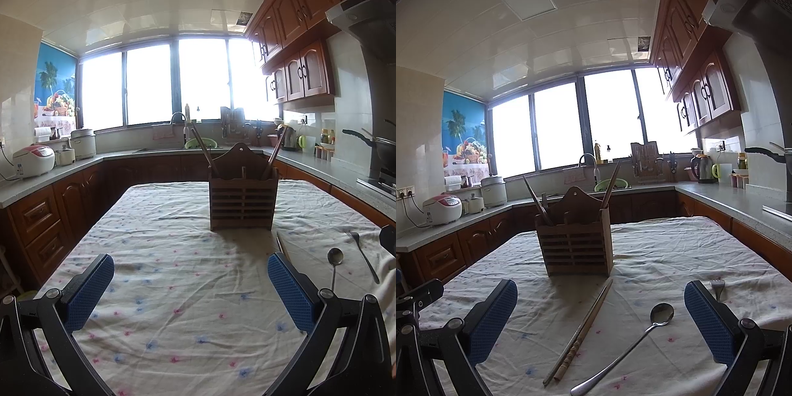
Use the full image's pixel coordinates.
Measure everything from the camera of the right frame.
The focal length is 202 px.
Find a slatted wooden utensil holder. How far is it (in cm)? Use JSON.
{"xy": [577, 241], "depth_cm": 40.0}
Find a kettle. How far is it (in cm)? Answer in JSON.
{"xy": [701, 167], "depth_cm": 146.7}
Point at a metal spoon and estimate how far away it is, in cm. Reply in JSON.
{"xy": [662, 314], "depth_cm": 24.9}
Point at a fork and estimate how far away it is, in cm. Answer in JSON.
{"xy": [718, 286], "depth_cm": 27.7}
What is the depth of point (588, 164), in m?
2.120
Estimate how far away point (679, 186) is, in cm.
137.4
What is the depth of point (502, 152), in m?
2.395
